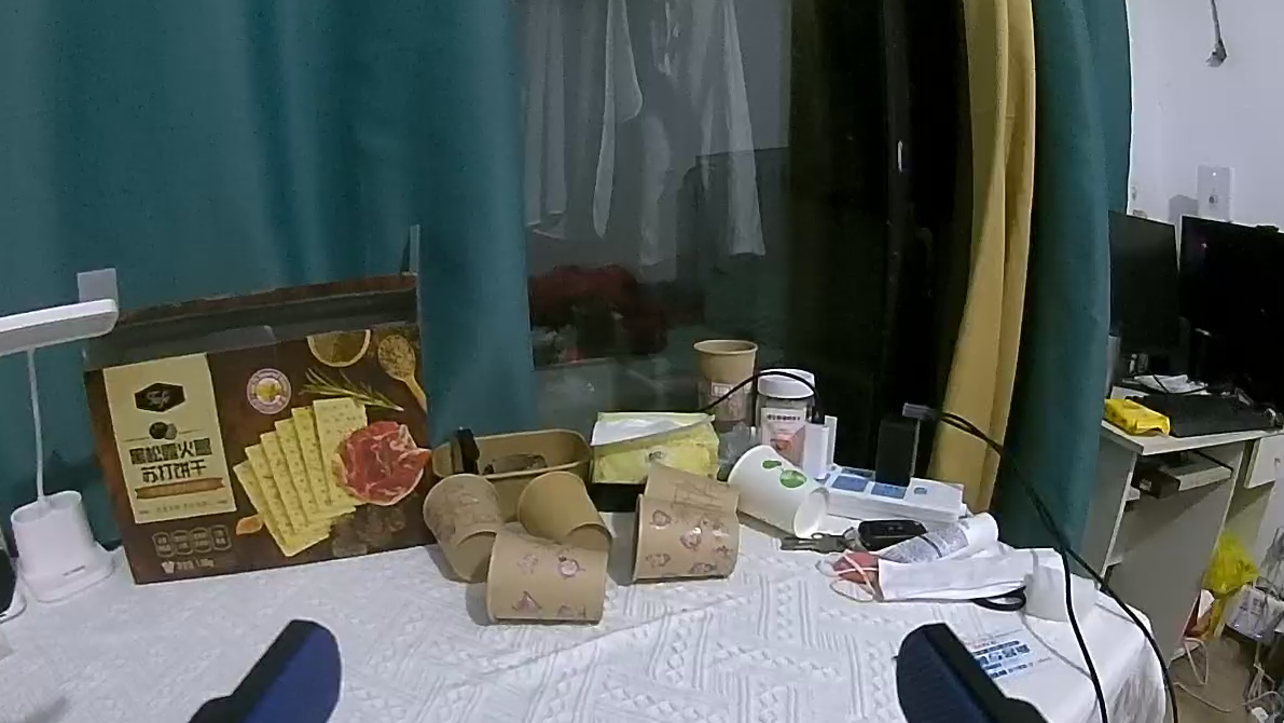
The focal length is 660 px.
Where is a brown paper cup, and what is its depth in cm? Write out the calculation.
Location: (553, 583)
Endpoints: (488, 573), (605, 586)
Apparent span = √((605 − 488)² + (586 − 573)²) = 118 px
Physical span ≈ 8.6 cm
Distance from the camera = focal length × physical span / apparent span = 660 × 8.6 / 118 = 48.1 cm
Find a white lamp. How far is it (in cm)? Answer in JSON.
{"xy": [63, 558], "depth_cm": 49.3}
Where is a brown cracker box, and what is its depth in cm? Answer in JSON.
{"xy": [260, 432], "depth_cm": 53.3}
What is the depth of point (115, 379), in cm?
46.6
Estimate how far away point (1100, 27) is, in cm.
92.3
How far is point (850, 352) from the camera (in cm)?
123.4
